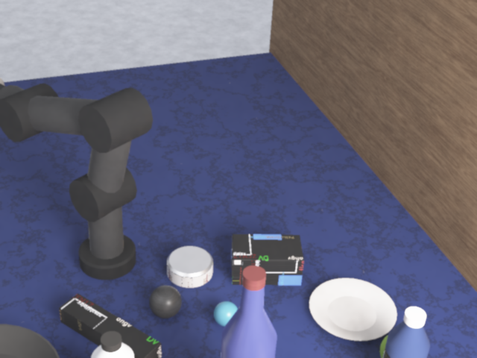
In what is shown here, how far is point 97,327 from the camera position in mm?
1233

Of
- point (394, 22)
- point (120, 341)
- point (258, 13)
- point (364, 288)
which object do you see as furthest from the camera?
point (258, 13)

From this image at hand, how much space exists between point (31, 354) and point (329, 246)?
0.604m

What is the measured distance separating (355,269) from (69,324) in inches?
21.27

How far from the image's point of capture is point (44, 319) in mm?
1292

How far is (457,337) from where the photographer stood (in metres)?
1.304

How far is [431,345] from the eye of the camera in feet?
4.217

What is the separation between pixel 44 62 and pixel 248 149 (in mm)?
2064

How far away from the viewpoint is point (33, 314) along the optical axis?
1301 mm

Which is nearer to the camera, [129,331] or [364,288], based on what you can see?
[129,331]

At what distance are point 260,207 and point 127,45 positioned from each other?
2341 mm

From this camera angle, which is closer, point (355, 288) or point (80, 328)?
point (80, 328)

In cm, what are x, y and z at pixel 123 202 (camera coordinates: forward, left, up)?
(131.9, 20.2, -4.1)

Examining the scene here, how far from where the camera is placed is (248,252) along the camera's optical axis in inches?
53.86

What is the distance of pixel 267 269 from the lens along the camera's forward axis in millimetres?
1366

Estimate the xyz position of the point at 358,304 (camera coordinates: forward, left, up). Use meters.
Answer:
(1.353, -0.217, -0.226)

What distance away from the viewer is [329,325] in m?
1.296
